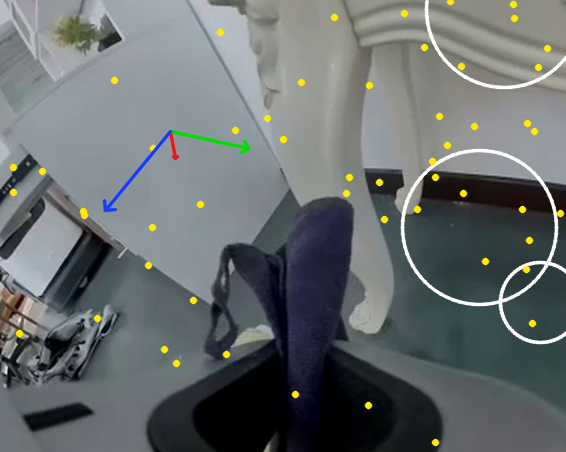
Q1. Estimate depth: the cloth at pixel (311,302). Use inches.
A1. 3.4 inches

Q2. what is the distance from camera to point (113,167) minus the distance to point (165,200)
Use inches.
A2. -4.7 inches

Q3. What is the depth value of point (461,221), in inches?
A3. 21.1 inches

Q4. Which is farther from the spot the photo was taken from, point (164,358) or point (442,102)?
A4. point (164,358)

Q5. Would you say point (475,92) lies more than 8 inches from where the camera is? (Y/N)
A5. Y

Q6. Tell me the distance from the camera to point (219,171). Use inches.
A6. 28.3 inches

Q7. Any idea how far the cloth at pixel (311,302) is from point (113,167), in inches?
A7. 23.7 inches

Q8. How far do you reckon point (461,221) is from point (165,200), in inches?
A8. 33.1 inches

